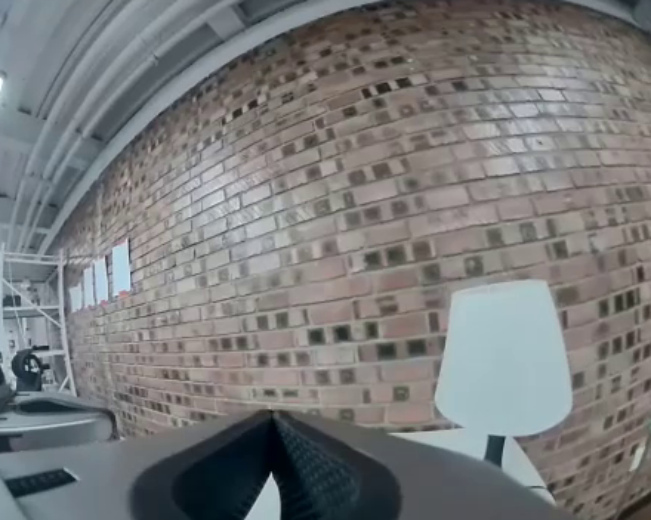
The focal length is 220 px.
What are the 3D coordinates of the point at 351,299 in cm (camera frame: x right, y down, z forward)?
(7.0, 10.2, 59.3)

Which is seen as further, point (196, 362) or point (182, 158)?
point (182, 158)

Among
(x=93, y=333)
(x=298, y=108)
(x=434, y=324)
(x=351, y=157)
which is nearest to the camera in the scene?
(x=434, y=324)

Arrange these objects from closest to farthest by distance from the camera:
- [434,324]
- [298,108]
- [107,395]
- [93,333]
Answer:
[434,324], [298,108], [107,395], [93,333]

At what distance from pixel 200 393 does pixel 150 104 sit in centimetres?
168.6

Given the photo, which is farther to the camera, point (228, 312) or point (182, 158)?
point (182, 158)

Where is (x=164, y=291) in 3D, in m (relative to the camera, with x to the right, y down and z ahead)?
(-0.655, 0.117, 0.761)

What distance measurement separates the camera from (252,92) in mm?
786

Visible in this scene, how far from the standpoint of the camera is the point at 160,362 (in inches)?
28.55

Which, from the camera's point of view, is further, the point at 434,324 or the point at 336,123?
the point at 336,123

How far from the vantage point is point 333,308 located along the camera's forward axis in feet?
1.967

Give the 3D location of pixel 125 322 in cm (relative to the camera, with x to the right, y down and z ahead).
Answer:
(-101.2, 29.7, 82.0)

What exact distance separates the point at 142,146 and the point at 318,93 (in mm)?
1026

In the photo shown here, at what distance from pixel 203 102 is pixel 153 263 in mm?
799

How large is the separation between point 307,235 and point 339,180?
0.183 metres

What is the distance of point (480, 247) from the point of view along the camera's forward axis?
533 mm

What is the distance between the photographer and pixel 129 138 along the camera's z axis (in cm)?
103.0

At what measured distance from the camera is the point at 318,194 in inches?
25.80

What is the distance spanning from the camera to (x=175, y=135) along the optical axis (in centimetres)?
88.0

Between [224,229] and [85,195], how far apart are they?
169.3cm

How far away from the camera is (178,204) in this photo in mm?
804

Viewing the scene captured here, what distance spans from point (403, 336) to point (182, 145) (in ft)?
3.761

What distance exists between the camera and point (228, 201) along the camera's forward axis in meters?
0.733
